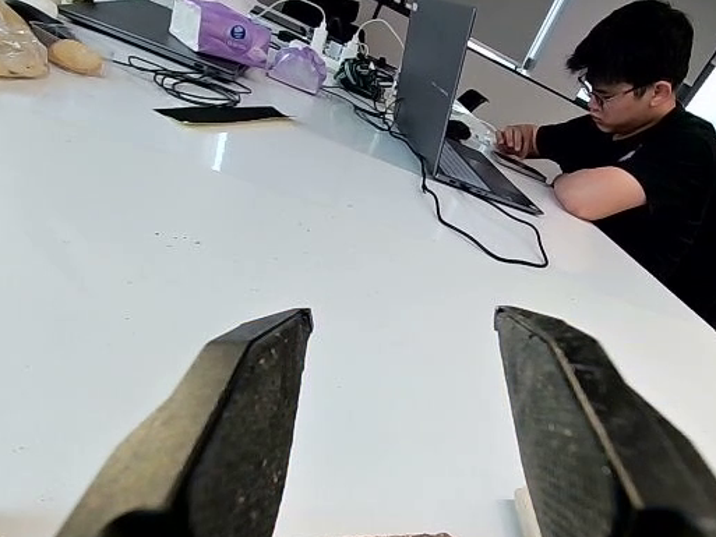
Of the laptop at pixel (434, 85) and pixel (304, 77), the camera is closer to the laptop at pixel (434, 85).
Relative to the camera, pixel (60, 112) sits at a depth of 40 centimetres.
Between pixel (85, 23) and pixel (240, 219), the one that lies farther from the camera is pixel (85, 23).
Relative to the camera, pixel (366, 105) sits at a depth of 96 centimetres.
